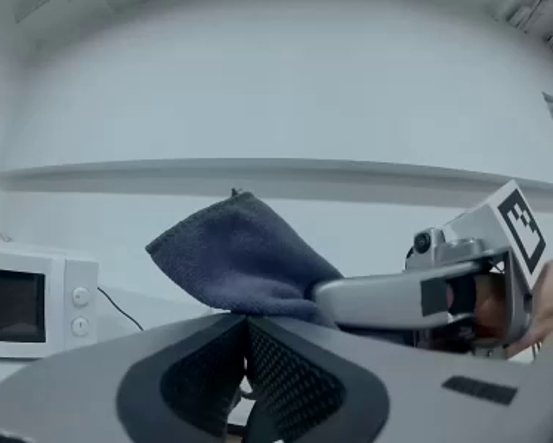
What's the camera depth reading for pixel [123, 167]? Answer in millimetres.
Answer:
roughly 1117 mm
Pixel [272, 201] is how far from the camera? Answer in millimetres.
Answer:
roughly 1115 mm
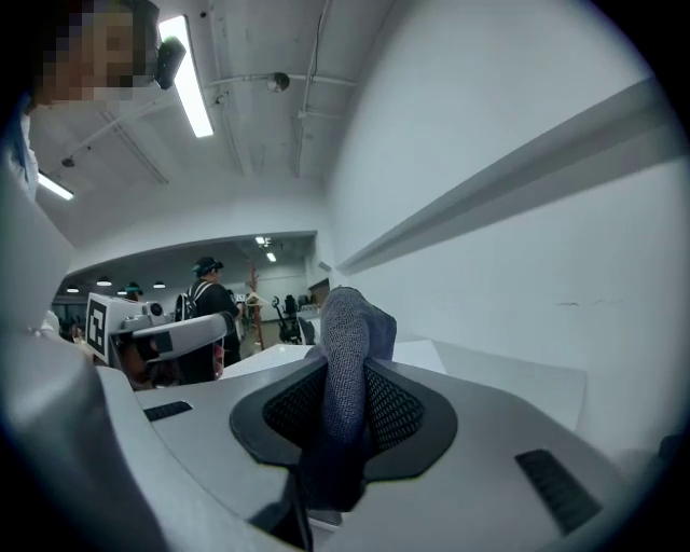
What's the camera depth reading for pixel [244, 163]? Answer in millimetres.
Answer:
roughly 1961 mm
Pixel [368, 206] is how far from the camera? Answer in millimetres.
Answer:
roughly 1248 mm
